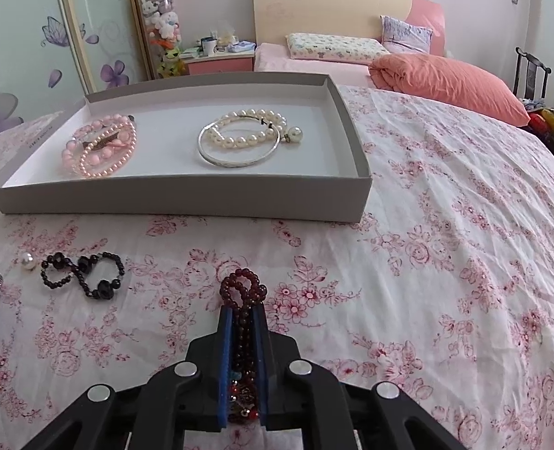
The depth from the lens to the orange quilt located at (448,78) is 34.1 inches.
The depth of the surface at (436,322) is 5.0 inches.
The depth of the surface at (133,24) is 59.5 inches.
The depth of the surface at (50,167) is 9.0 inches.
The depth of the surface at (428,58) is 37.7 inches.
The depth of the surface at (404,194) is 7.8 inches.
